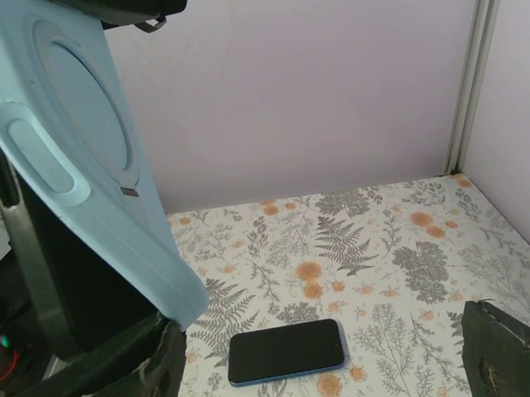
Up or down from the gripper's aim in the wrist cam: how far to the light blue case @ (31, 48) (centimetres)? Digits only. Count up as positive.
7
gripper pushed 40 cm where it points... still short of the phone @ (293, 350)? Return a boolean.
False
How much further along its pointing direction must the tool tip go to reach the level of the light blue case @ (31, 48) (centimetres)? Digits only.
3
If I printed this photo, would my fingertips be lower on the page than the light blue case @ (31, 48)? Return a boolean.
True
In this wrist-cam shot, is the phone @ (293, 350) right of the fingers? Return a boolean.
False
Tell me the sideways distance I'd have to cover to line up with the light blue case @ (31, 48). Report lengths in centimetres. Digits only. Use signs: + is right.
-8
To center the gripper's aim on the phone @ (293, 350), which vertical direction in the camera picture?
down
